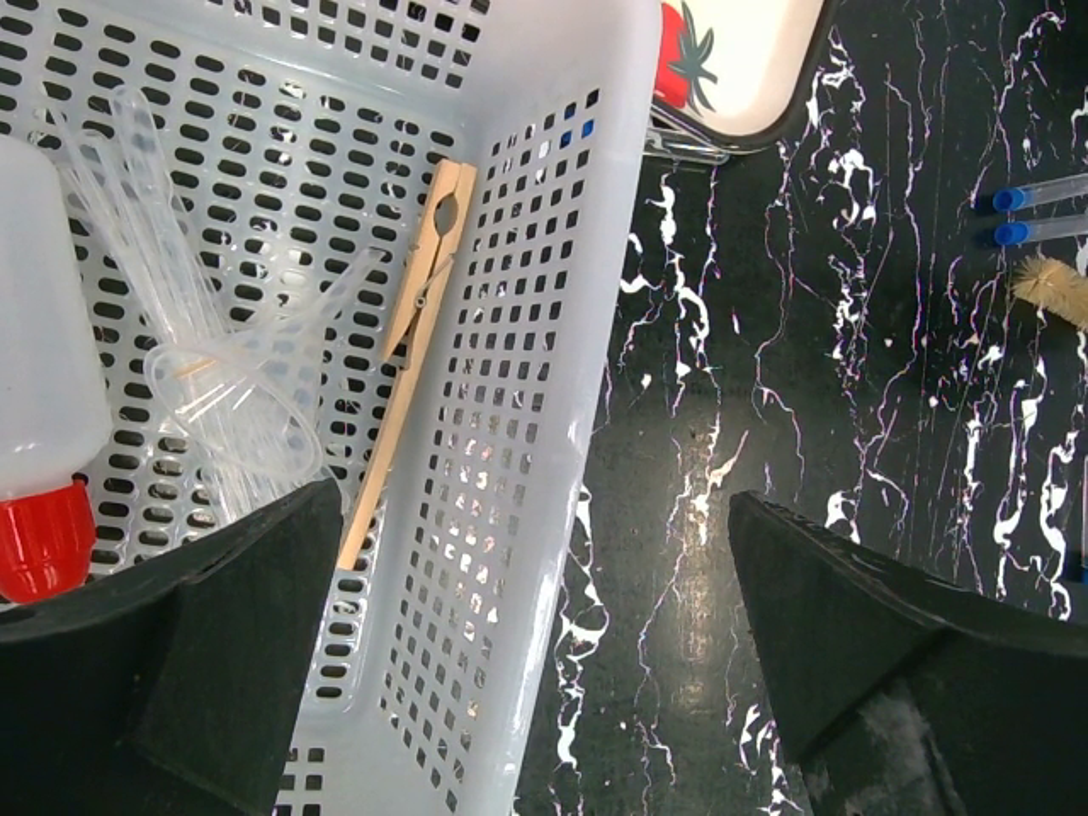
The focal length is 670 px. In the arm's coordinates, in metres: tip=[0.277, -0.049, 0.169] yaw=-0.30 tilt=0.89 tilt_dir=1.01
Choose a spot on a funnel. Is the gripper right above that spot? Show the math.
Funnel: at (240, 390)
Going straight down, the gripper lands at: (442, 456)
Gap right in the image ~ -0.076 m
Gap up in the image ~ 0.026 m
Image right, in the arm's axes = (cos(yaw), sin(yaw)) = (cos(-0.30), sin(-0.30)) = (0.955, -0.296)
Image up, in the arm's axes = (-sin(yaw), cos(yaw)) = (0.296, 0.955)
Move = gap right * image right + gap up * image up = -0.076 * (0.955, -0.296) + 0.026 * (0.296, 0.955) = (-0.065, 0.047) m
Goal = tip + move = (0.277, -0.049) + (-0.065, 0.047) = (0.212, -0.002) m
Distance to move = sqrt((-0.065)**2 + 0.047**2) = 0.080 m
Lined up (within 0.02 m)? 0.080 >= 0.02, so no
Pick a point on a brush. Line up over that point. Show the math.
Brush: at (1048, 281)
Going straight down, the gripper lands at: (442, 456)
Gap right in the image ~ 0.359 m
Gap up in the image ~ 0.099 m
Image right, in the arm's axes = (cos(yaw), sin(yaw)) = (cos(-0.30), sin(-0.30)) = (0.955, -0.296)
Image up, in the arm's axes = (-sin(yaw), cos(yaw)) = (0.296, 0.955)
Move = gap right * image right + gap up * image up = 0.359 * (0.955, -0.296) + 0.099 * (0.296, 0.955) = (0.372, -0.012) m
Goal = tip + move = (0.277, -0.049) + (0.372, -0.012) = (0.649, -0.061) m
Distance to move = sqrt(0.372**2 + (-0.012)**2) = 0.372 m
Lined up before the move (within 0.02 m)? 0.372 >= 0.02, so no
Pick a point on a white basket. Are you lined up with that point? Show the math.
White basket: at (311, 114)
Going straight down, the gripper lands at: (442, 456)
Gap right in the image ~ -0.052 m
Gap up in the image ~ 0.142 m
Image right, in the arm's axes = (cos(yaw), sin(yaw)) = (cos(-0.30), sin(-0.30)) = (0.955, -0.296)
Image up, in the arm's axes = (-sin(yaw), cos(yaw)) = (0.296, 0.955)
Move = gap right * image right + gap up * image up = -0.052 * (0.955, -0.296) + 0.142 * (0.296, 0.955) = (-0.008, 0.151) m
Goal = tip + move = (0.277, -0.049) + (-0.008, 0.151) = (0.269, 0.102) m
Distance to move = sqrt((-0.008)**2 + 0.151**2) = 0.151 m
Lined up (within 0.02 m)? 0.151 >= 0.02, so no
